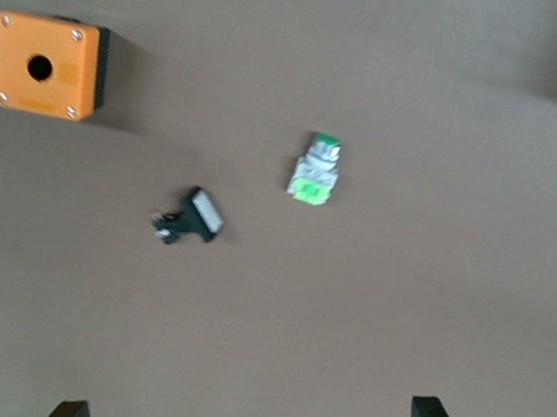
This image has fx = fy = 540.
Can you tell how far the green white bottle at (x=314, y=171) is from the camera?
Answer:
515 mm
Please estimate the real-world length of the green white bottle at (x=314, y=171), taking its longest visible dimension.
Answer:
68 mm
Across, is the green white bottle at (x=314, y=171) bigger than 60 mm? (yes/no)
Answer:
no
